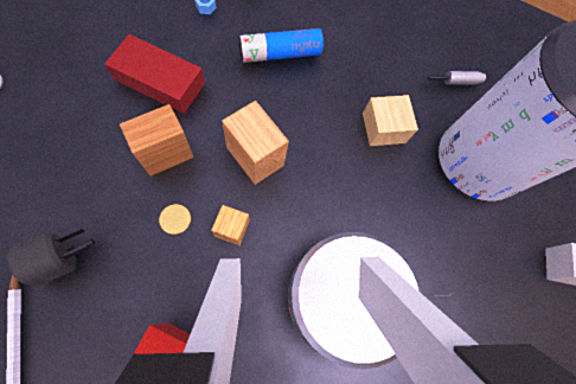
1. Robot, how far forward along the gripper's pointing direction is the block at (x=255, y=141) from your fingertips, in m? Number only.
0.084
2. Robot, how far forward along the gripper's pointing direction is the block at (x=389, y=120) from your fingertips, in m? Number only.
0.118
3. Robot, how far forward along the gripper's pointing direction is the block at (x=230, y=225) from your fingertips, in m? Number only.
0.077
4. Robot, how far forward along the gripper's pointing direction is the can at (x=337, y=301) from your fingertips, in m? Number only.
0.041
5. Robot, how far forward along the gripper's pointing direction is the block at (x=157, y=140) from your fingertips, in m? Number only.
0.085
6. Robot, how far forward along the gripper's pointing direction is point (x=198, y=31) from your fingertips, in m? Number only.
0.181
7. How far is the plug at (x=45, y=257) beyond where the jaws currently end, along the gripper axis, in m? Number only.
0.056
